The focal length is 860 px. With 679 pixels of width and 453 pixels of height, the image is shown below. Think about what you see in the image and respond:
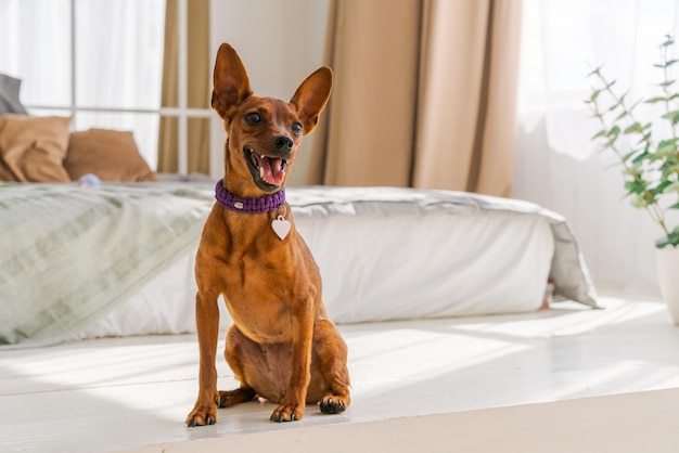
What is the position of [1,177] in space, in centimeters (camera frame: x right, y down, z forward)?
(-136, -20, 347)

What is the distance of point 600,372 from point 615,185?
1919 mm

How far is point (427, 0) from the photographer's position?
4.19 m

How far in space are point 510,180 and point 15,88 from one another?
2.31 m

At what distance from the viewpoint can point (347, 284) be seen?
2561mm

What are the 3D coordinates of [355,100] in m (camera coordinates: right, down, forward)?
(0.08, -0.65, 4.47)

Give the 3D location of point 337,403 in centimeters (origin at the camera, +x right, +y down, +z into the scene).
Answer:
(0, 27, 132)

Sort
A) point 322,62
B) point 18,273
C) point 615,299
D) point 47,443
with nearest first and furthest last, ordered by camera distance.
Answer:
1. point 47,443
2. point 18,273
3. point 615,299
4. point 322,62

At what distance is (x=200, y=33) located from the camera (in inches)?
195

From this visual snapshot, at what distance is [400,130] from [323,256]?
196cm

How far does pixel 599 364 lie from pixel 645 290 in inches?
62.4

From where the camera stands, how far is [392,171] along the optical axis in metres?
4.41

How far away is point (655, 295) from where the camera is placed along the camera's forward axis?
3.25 meters

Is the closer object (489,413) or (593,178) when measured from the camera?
(489,413)

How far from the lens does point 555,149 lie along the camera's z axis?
3738 millimetres

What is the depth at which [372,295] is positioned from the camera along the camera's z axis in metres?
2.60

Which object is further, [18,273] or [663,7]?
[663,7]

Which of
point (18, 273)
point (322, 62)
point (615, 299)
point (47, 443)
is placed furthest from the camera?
point (322, 62)

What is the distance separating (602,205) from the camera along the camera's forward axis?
140 inches

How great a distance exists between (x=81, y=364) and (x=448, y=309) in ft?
4.05

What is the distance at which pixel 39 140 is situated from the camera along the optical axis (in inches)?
142

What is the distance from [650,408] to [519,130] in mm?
2598

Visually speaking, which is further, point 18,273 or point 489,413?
point 18,273
